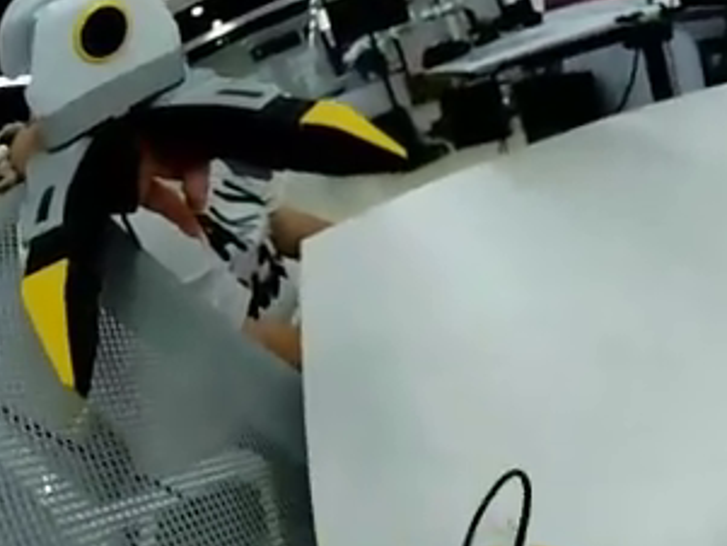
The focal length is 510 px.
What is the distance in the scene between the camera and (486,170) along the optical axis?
48.1 centimetres

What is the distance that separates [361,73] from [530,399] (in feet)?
11.557

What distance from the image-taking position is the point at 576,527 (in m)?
0.133

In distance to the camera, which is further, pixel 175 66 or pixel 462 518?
pixel 175 66

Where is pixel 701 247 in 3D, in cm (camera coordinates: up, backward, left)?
(1.5, -22.5, -17.5)

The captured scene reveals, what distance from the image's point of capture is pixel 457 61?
27.50 inches

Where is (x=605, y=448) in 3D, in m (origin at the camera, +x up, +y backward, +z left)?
(-0.061, -0.154, -0.081)

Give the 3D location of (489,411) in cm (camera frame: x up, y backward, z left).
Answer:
(-5.7, -19.7, -4.9)

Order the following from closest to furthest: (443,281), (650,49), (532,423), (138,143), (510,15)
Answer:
(532,423)
(138,143)
(443,281)
(650,49)
(510,15)

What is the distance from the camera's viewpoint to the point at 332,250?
0.447m

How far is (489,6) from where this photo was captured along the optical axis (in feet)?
14.520

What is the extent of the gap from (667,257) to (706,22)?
1.826 metres

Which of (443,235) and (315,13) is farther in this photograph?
(315,13)

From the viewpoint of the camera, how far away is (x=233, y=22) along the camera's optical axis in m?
4.515

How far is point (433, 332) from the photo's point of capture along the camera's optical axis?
0.874 ft

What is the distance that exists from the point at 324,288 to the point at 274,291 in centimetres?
31.2

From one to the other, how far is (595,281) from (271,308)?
47.8cm

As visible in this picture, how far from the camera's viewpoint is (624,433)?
15.5cm

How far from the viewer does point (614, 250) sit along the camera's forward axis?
260mm

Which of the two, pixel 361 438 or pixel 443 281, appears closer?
pixel 361 438

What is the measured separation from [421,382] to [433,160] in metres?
3.232

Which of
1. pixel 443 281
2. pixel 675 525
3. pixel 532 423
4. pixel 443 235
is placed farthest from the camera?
pixel 443 235

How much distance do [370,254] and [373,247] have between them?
14 millimetres
